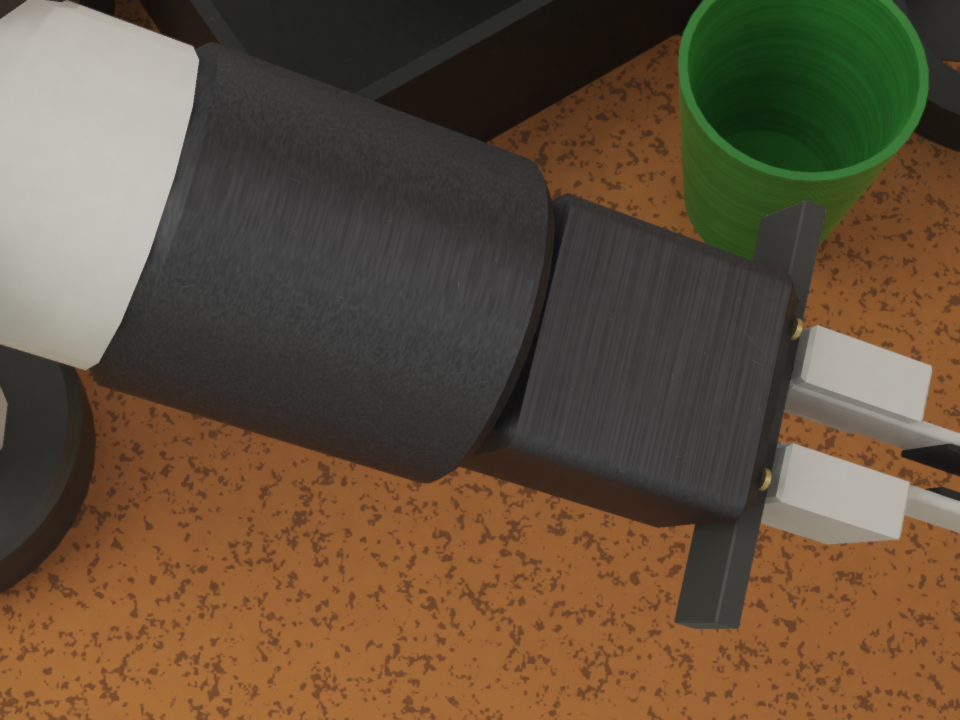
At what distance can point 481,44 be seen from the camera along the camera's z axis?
646mm

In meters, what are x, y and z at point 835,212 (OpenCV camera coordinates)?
(0.122, -0.050, 0.650)

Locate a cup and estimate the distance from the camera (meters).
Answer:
[791, 108], 0.700 meters

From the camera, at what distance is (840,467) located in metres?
0.414

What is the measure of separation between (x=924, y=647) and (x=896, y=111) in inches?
7.15

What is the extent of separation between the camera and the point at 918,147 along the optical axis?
717 mm

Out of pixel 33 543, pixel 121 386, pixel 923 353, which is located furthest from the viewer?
pixel 923 353

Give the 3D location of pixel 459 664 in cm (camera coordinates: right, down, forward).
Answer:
(-0.7, 10.2, 63.9)

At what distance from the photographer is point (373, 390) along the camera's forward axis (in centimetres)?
36.7

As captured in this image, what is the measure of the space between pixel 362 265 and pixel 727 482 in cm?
9.4

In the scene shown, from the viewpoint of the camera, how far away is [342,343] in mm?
360

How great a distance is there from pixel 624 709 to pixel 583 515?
0.069 m

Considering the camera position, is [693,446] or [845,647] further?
[845,647]

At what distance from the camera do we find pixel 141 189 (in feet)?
1.137

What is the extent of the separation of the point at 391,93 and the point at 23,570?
0.663 ft

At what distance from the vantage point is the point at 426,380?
1.203 ft

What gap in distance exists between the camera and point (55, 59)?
346 mm
